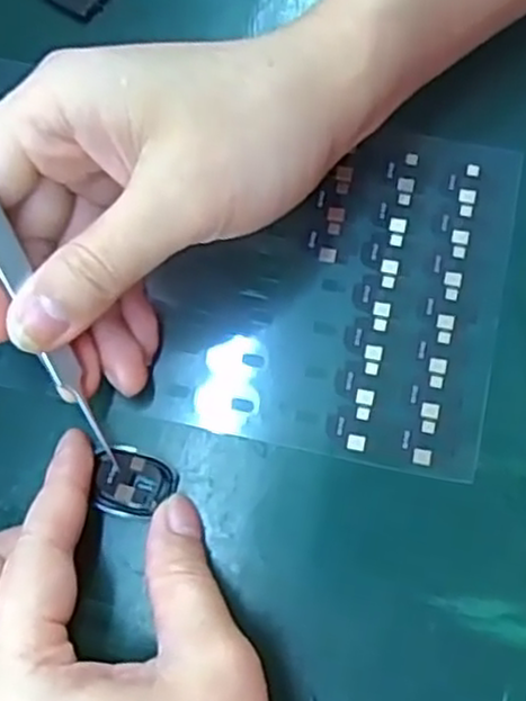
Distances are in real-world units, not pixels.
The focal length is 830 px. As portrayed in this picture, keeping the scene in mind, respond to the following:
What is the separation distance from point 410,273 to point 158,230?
0.312ft

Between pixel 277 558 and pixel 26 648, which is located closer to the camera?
pixel 26 648

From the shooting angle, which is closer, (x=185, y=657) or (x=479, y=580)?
(x=185, y=657)

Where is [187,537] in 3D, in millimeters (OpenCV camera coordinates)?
(-22, 54, 239)

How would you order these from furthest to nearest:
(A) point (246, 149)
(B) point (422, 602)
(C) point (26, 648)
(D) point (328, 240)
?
(D) point (328, 240) → (B) point (422, 602) → (A) point (246, 149) → (C) point (26, 648)

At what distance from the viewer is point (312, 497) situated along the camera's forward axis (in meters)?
0.25

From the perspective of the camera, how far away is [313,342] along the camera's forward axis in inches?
10.46

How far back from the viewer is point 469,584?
0.25 metres

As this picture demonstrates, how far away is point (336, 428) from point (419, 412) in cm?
2.7

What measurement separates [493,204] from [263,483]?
0.12 metres

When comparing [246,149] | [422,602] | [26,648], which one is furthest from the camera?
[422,602]

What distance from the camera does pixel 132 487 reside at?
25.1 cm

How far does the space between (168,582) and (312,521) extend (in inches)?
2.03

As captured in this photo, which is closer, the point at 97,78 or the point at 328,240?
the point at 97,78

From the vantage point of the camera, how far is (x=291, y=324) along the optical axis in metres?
0.27

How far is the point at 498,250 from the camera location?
0.890 ft

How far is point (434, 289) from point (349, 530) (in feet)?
0.27

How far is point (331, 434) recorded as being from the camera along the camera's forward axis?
25.8cm

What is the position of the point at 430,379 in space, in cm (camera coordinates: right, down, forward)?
(5.3, 1.0, 26.2)

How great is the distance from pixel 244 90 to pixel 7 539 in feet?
0.47

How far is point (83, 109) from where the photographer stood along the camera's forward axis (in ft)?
0.69

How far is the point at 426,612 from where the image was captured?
24.4 centimetres

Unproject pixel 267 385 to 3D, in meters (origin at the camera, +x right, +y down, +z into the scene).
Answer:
(0.001, 0.011, 0.263)
